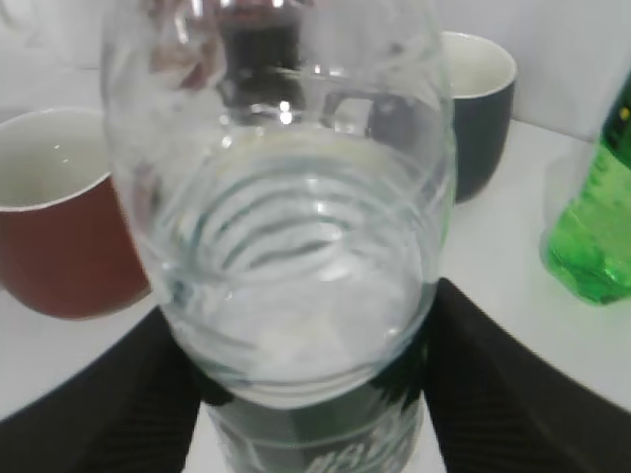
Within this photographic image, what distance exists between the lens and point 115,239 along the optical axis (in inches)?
9.19

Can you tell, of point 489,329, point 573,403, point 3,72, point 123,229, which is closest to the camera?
point 573,403

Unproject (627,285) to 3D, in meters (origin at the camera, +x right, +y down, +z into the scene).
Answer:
(0.143, 0.022, 0.241)

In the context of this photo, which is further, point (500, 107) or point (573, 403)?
point (500, 107)

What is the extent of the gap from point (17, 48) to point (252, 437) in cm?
46.7

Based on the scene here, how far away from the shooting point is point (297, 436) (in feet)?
0.286

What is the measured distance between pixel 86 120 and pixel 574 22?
284 mm

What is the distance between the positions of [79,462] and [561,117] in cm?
35.9

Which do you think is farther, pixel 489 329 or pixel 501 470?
pixel 489 329

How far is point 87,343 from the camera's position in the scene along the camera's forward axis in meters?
0.243

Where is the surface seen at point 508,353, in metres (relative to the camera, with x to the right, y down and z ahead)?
(0.031, 0.019, 0.086)

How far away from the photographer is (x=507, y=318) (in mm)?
247

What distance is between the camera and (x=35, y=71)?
415mm

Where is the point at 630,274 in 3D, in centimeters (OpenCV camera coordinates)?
(14.2, 1.7, 23.7)

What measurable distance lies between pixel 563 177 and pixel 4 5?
46.4cm

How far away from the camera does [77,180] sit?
0.837ft

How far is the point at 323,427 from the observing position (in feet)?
0.283

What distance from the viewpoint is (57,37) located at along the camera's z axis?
1.394 ft

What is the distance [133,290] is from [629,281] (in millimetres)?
232

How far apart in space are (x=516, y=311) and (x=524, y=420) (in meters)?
0.194

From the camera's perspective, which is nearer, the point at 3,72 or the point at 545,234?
the point at 545,234

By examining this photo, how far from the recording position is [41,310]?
24.5 cm

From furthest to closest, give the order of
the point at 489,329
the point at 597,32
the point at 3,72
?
the point at 3,72 → the point at 597,32 → the point at 489,329
